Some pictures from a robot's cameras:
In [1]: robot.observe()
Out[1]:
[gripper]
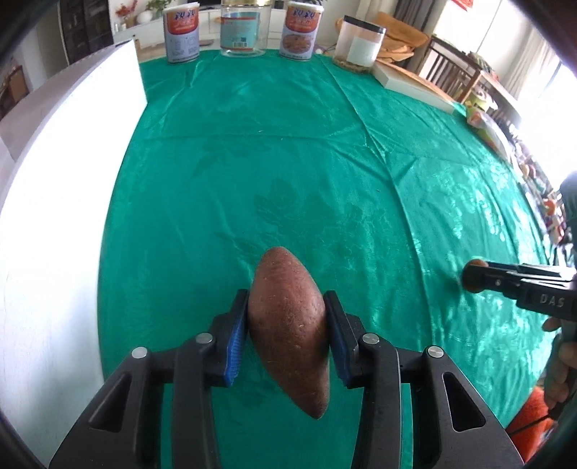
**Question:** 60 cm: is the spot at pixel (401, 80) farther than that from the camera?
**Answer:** No.

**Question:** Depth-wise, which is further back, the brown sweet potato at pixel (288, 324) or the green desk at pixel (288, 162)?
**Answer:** The green desk.

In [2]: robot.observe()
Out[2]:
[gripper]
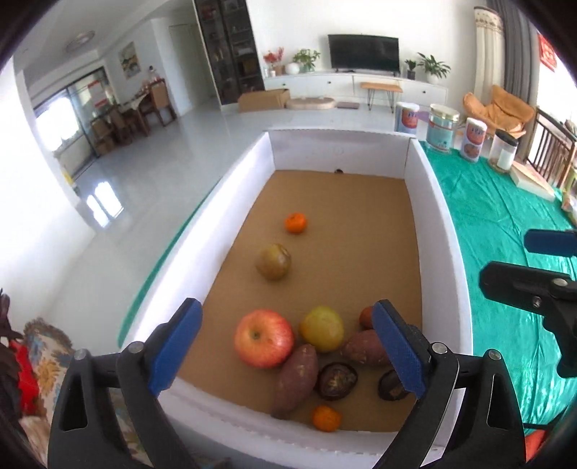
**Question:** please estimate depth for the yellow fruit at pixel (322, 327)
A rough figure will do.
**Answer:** Approximately 21 cm.

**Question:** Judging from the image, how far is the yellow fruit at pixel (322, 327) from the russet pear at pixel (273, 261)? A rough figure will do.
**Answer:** Approximately 10 cm.

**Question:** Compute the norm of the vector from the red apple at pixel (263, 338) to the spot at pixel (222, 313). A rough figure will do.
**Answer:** Approximately 10 cm.

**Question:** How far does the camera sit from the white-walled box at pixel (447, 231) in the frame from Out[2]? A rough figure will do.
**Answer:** Approximately 20 cm.

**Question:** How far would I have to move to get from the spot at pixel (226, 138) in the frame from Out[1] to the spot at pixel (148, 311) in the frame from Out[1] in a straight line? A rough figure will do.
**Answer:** Approximately 17 cm.

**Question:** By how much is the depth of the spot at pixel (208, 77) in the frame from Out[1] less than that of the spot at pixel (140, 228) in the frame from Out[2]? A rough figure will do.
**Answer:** 119 cm.

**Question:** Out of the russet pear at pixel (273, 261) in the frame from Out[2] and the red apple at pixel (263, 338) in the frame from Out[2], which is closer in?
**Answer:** The red apple.

